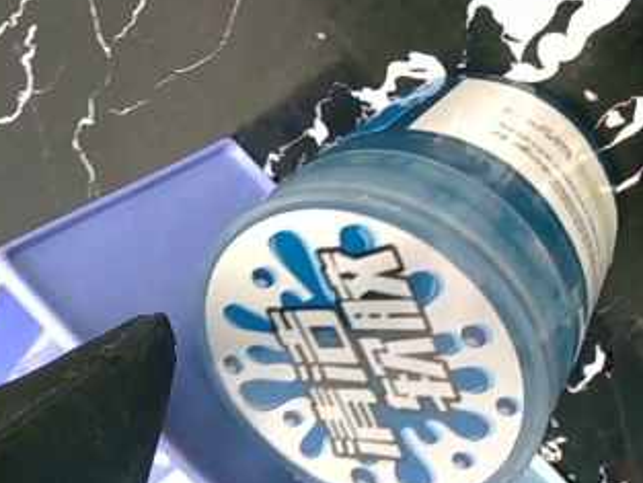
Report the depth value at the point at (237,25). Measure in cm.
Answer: It's 19.9 cm away.
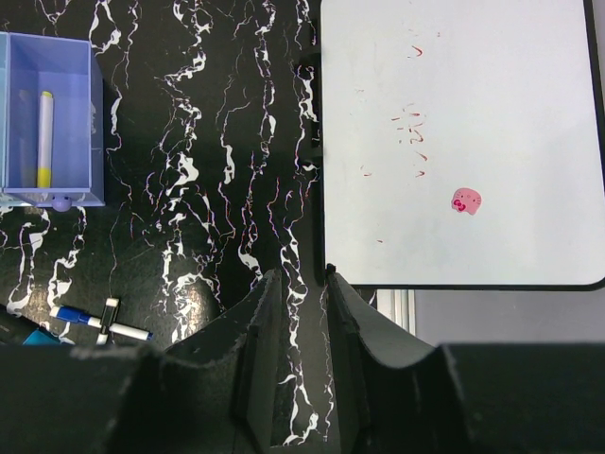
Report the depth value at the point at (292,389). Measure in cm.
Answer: It's 47.5 cm away.
